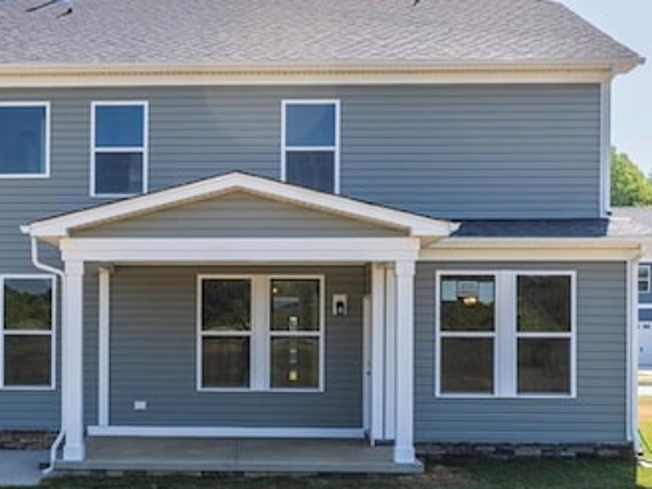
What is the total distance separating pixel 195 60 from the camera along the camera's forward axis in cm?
1272

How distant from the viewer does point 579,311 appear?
12.6m

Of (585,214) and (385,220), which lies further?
(585,214)

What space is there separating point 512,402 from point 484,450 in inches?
28.9

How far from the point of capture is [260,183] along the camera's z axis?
1066cm

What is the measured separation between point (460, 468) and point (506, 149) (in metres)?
4.57

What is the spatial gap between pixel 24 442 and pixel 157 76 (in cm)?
558

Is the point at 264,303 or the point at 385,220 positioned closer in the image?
the point at 385,220

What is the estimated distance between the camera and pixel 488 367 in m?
12.6

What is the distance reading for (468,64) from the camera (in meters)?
12.9

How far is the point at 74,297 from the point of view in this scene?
34.9 ft

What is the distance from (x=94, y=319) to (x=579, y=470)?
6.74 metres

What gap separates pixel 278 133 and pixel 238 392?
3768 mm

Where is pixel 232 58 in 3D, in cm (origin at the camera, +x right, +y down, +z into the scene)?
(-133, -266, 1279)

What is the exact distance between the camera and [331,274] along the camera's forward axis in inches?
513

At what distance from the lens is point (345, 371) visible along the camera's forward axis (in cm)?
1303

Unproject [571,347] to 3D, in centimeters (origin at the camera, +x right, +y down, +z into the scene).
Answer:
(324, 136, 1258)

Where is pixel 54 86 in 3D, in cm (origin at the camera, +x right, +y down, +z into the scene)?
(-396, -232, 1285)

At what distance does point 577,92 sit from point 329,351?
16.7 feet

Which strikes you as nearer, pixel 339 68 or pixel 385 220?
pixel 385 220

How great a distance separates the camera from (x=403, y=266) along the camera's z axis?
35.9 ft
